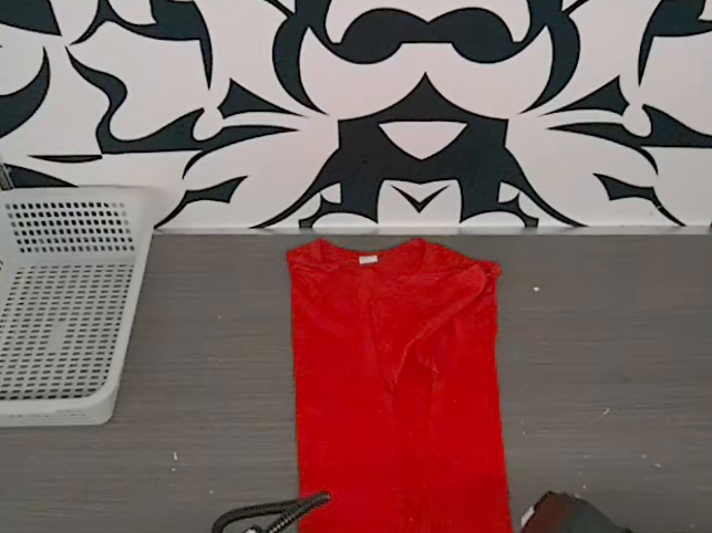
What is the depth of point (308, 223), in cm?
128.1
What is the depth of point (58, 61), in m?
1.065
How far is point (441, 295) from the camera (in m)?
1.148
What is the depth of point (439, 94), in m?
1.116
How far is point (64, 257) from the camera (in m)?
1.188
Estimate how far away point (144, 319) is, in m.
1.135
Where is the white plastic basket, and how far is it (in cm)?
(26, 307), 114.3 cm
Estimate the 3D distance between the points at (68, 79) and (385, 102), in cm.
41.2
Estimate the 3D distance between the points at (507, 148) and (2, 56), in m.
0.670
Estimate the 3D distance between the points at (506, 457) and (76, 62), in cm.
73.1
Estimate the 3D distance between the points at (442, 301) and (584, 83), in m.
0.341
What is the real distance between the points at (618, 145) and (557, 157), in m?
0.085
